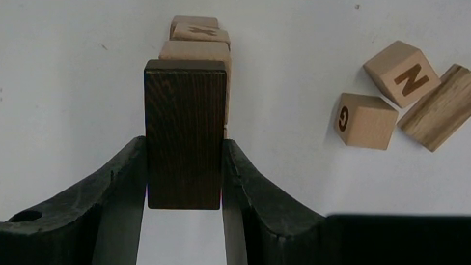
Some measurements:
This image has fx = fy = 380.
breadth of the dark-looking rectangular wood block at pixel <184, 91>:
3 cm
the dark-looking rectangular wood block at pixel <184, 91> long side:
6 cm
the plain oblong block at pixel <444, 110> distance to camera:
27 cm
